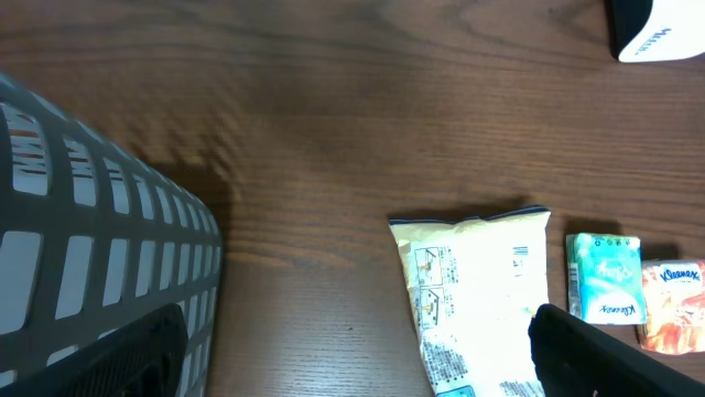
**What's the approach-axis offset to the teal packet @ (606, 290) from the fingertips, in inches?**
Approx. 6.2 inches.

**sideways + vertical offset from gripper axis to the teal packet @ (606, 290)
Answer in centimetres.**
Move 20.7 centimetres to the right and 12.3 centimetres down.

